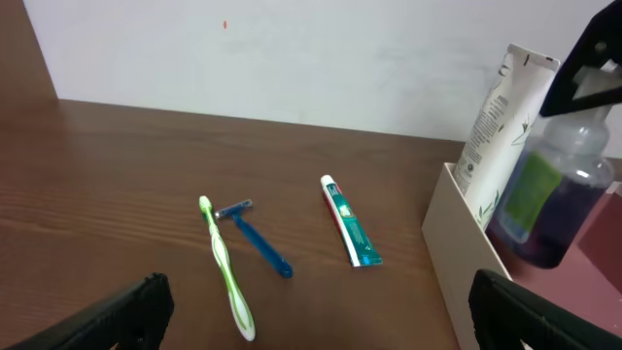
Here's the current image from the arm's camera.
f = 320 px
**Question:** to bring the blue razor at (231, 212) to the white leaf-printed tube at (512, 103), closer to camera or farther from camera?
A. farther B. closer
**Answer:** B. closer

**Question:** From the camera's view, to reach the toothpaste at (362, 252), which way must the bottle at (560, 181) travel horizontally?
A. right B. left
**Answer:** B. left

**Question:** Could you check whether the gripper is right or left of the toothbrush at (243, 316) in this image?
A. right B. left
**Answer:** A. right

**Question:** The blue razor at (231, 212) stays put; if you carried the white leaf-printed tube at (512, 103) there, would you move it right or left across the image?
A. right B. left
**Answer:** B. left

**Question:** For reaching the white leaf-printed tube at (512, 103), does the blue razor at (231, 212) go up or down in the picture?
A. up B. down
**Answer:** A. up

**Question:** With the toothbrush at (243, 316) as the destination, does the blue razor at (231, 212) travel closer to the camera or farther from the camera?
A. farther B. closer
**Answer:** B. closer

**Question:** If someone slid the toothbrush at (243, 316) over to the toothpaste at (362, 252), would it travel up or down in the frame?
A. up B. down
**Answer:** A. up

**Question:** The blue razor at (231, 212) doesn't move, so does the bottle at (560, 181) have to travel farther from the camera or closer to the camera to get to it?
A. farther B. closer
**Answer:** A. farther

